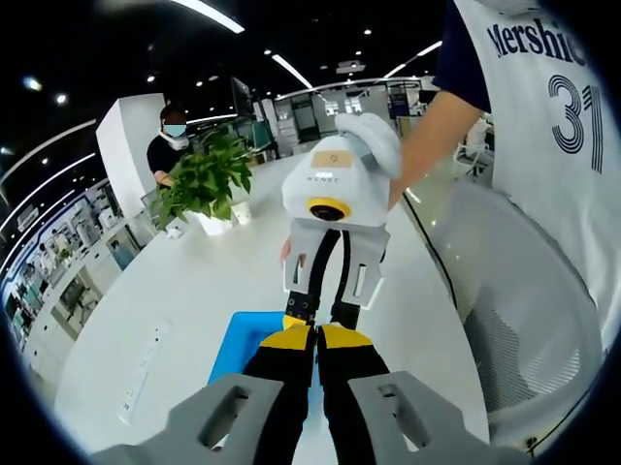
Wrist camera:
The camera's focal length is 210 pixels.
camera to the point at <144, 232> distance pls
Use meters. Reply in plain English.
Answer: From the lens, the point at <144, 232> is about 2.206m away.
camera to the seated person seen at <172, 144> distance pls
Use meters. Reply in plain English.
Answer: From the lens, the seated person seen at <172, 144> is about 1.097m away.
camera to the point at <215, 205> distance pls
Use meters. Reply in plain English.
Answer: From the lens, the point at <215, 205> is about 0.576m away.
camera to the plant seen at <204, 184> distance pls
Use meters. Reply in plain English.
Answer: From the lens, the plant seen at <204, 184> is about 0.504m away.
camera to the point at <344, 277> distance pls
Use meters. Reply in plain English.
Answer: From the lens, the point at <344, 277> is about 0.160m away.
